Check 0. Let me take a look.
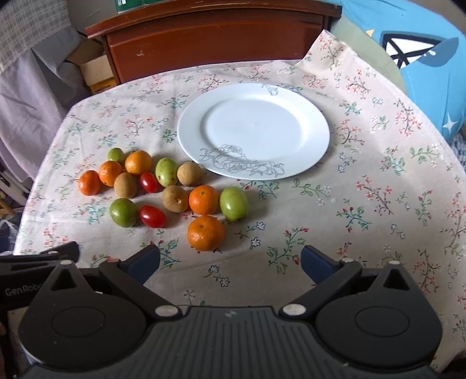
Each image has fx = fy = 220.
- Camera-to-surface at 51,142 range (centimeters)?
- approx. 46.1 centimetres
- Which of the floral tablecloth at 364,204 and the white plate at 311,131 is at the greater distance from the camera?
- the white plate
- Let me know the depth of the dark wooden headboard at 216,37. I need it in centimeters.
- approx. 33.1 centimetres
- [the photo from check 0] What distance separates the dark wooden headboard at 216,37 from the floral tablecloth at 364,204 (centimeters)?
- approx. 37.5 centimetres
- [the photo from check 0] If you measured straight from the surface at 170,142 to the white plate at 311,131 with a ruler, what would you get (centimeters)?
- approx. 19.2 centimetres
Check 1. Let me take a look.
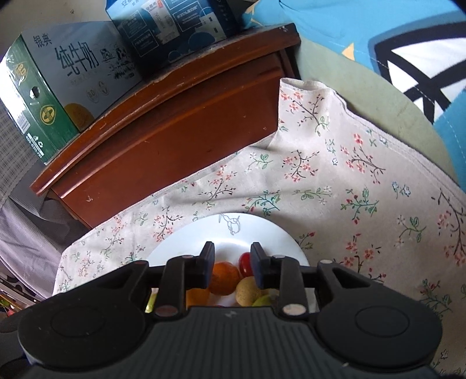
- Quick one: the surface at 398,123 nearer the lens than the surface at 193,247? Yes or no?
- yes
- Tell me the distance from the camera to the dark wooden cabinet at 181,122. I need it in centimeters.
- approx. 27.4 centimetres
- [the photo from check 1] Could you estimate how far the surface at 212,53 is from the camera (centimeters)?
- approx. 20.9 centimetres
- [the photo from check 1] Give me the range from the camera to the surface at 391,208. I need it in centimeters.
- approx. 15.8 centimetres
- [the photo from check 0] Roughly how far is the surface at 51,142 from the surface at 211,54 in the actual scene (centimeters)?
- approx. 51.0 centimetres
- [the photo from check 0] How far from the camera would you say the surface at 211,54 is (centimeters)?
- approx. 36.1 centimetres
